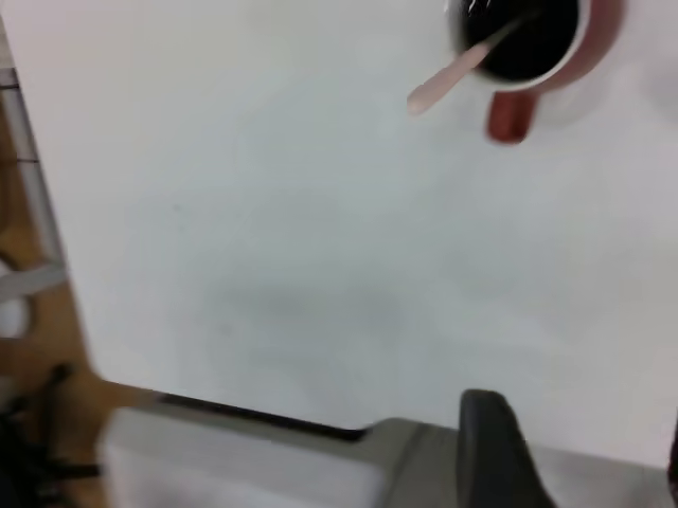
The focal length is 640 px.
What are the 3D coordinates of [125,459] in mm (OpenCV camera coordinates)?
(-251, 243, 786)

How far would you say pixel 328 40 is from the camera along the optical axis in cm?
52.7

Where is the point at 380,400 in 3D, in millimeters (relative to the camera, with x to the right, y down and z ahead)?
(45, 134, 612)

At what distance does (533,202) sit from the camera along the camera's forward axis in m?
0.479

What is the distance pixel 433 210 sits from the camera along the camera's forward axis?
20.63 inches

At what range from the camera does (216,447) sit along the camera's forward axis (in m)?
0.720

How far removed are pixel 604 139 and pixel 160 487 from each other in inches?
24.04

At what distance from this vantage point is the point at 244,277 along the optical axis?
660 mm

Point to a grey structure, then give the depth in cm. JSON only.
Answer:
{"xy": [265, 467], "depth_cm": 67.7}

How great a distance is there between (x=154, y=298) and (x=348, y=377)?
261 millimetres

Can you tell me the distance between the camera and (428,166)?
51.5cm

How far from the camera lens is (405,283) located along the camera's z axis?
22.02 inches

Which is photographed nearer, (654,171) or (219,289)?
(654,171)

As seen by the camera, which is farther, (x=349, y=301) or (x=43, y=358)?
(x=43, y=358)

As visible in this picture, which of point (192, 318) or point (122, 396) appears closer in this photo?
point (192, 318)

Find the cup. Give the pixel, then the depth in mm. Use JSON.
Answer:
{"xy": [530, 48], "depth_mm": 430}

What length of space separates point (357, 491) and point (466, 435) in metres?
0.544

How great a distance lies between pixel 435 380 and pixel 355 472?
0.131 m

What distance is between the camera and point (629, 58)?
41.3 centimetres
